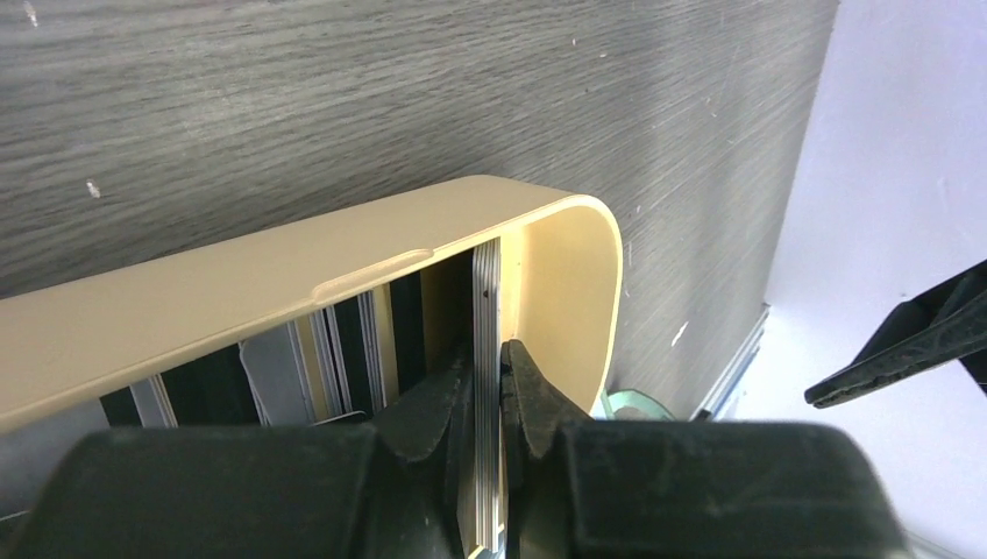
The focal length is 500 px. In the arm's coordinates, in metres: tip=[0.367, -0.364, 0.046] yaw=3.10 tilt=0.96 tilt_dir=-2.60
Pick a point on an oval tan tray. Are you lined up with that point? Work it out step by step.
Oval tan tray: pixel (100, 331)
Where the gripper would land if lowered straight down: (425, 317)
Gap right in the picture: about -0.087 m
Gap up in the picture: about 0.040 m (as if seen from straight overhead; perspective puts the point's pixel below the landing spot)
Picture right, in the arm's axes = (cos(yaw), sin(yaw)) = (cos(3.10), sin(3.10)) = (-0.999, 0.042)
Picture up, in the arm's axes = (-sin(yaw), cos(yaw)) = (-0.042, -0.999)
Move = gap right * picture right + gap up * picture up = -0.087 * (-0.999, 0.042) + 0.040 * (-0.042, -0.999) = (0.085, -0.044) m
New position = tip + move = (0.367, -0.364) + (0.085, -0.044) = (0.452, -0.408) m
Distance to move = sqrt(0.085^2 + (-0.044)^2) = 0.096 m
Lined up (within 0.02 m)? 0.096 >= 0.02, so no
